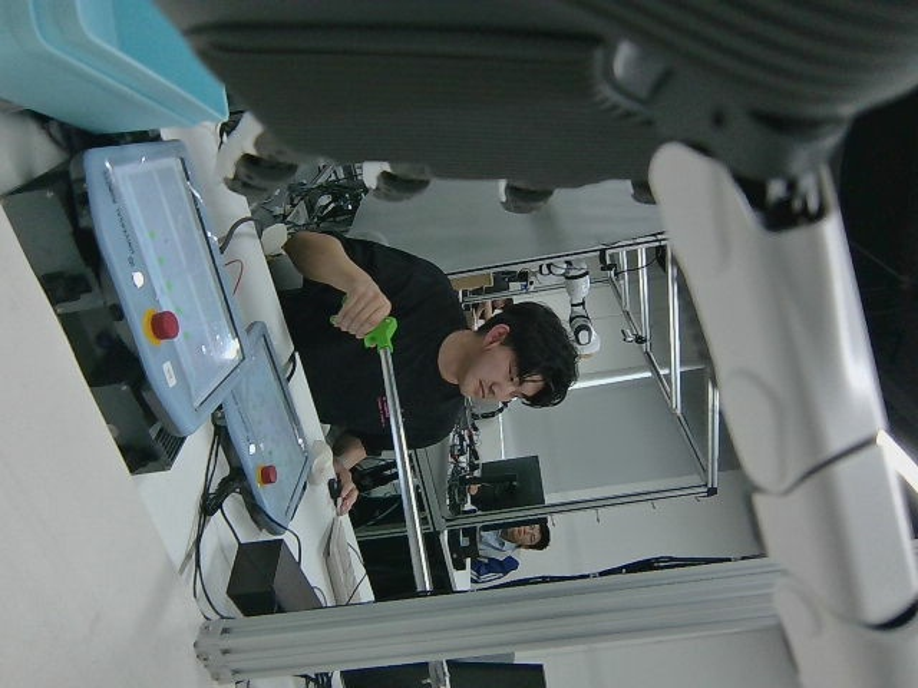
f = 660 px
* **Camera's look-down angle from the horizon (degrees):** 8
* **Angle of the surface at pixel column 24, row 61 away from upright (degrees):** 6
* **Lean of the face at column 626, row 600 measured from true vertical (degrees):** 3
